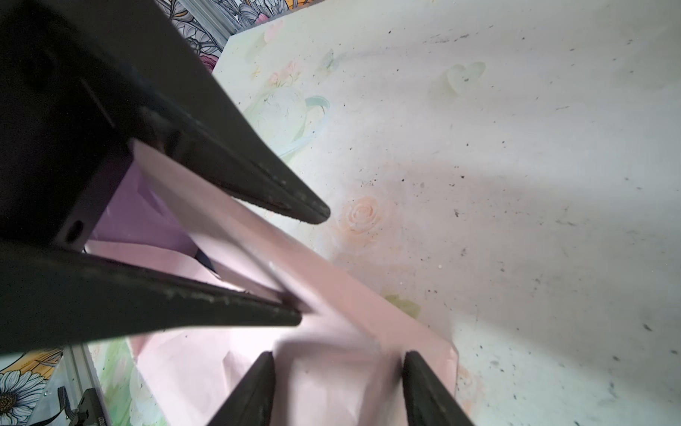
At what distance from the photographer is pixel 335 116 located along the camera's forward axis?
1.065 feet

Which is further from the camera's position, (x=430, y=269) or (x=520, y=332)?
(x=430, y=269)

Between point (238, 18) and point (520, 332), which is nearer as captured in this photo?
point (520, 332)

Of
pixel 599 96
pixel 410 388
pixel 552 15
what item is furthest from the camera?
pixel 552 15

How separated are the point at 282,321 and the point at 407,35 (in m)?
0.339

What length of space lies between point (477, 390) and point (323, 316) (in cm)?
14.4

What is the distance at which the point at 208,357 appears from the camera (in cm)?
11.4

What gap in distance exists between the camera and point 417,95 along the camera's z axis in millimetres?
268

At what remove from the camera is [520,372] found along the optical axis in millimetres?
153

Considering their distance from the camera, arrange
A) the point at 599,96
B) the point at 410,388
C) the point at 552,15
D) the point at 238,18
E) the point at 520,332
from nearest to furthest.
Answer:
the point at 410,388 < the point at 520,332 < the point at 599,96 < the point at 552,15 < the point at 238,18

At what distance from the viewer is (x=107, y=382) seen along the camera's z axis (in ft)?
1.312

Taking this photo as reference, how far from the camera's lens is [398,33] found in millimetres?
316

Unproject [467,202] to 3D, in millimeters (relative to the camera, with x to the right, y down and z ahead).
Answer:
(103, -7, 205)

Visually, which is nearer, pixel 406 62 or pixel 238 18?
pixel 406 62

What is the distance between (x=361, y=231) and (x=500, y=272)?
4.64 inches

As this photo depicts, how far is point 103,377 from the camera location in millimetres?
413

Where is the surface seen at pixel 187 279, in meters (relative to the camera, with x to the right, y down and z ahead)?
(-0.039, 0.016, 0.062)

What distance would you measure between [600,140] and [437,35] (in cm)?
18.6

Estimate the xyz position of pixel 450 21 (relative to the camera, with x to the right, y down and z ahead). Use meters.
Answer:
(0.119, -0.194, 0.280)

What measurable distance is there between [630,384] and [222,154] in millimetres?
220

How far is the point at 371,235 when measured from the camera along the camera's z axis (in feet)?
0.788

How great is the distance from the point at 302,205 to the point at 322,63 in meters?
0.359

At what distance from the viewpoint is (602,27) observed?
0.652ft
